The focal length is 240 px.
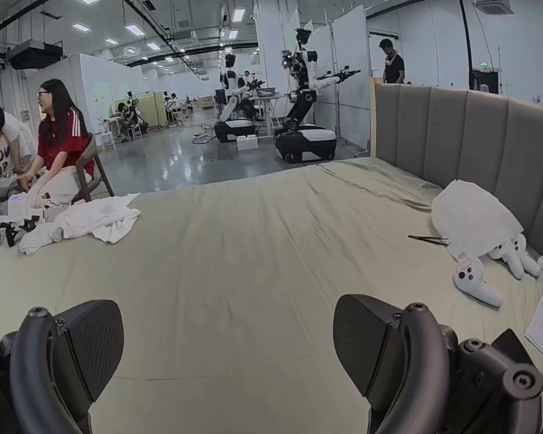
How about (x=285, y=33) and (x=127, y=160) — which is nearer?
(x=127, y=160)

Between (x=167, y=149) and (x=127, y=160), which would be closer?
(x=127, y=160)

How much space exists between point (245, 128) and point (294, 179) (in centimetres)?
315.4

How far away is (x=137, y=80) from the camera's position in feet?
18.61

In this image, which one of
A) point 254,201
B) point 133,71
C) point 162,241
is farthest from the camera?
point 133,71

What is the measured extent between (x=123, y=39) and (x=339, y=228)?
843.7 centimetres

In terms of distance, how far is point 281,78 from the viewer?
202.75 inches

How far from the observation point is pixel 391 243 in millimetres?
528

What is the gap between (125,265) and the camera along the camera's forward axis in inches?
19.30

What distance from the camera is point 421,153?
2.560 feet

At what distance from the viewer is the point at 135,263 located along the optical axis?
50.4cm

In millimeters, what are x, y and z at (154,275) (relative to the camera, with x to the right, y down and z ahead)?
(-250, 135, 469)

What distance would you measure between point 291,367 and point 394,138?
0.96 metres

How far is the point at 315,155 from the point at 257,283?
2.38 m

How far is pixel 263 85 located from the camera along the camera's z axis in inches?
154.78

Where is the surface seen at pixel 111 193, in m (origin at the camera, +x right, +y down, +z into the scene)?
(-1.214, -0.160, 1.520)

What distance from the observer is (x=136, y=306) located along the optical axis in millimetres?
388

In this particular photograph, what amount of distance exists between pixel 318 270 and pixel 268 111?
393.1 cm

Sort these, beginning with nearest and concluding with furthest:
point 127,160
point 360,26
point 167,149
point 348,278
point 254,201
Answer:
point 348,278 < point 254,201 < point 360,26 < point 127,160 < point 167,149

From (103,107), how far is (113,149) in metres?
1.54

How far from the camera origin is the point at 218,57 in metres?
6.06

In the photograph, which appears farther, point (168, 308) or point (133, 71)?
point (133, 71)

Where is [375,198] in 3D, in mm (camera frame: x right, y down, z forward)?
(339, -54, 729)
